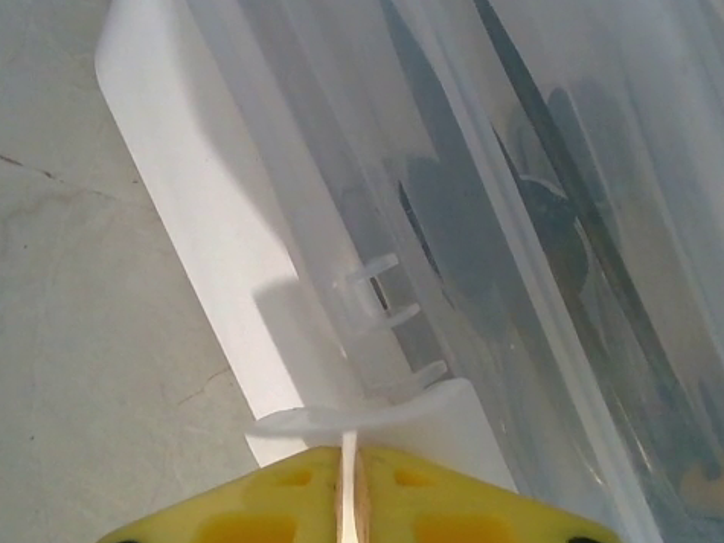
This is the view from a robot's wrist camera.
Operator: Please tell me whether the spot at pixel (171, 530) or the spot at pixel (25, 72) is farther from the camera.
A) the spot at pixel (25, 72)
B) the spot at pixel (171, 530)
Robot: A)
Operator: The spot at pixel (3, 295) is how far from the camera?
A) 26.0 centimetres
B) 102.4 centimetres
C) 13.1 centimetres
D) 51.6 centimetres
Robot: C)
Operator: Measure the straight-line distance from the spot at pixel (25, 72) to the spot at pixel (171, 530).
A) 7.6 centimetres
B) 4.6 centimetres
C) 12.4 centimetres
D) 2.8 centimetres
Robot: C)
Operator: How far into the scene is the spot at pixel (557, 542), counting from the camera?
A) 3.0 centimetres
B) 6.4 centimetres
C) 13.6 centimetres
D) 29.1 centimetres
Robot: B)
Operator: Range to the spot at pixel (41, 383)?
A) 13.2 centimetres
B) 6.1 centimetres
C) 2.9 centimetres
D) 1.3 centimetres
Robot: A)
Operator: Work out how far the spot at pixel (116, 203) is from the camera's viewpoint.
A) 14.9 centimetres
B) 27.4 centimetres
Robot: A)
